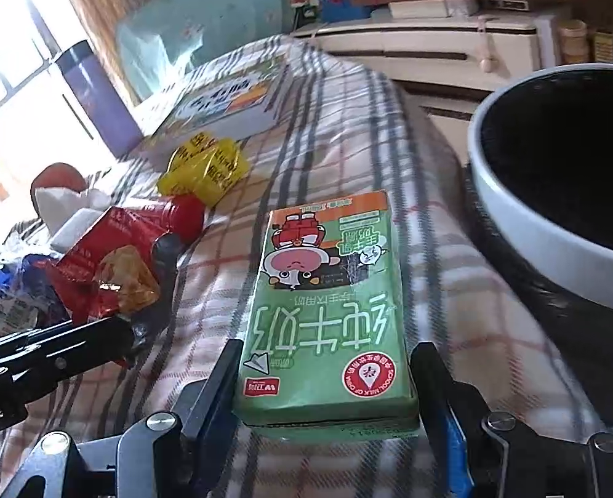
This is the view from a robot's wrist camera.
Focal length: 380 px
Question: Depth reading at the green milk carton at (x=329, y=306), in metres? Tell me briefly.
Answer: Roughly 0.097m from the viewpoint.

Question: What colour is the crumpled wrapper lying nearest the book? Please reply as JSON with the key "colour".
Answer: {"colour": "yellow"}

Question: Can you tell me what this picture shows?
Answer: A gripper is reaching around a small carton on a checked cloth, with wrappers, a book and other items lying nearby.

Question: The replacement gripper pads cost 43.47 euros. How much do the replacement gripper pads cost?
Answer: The replacement gripper pads cost 43.47 euros.

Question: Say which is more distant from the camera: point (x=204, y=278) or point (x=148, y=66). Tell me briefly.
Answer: Point (x=148, y=66), it's more distant.

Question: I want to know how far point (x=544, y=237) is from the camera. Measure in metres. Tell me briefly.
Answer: It's 0.128m away.

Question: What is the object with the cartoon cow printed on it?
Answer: A milk carton

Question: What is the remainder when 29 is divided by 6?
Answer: It's 5

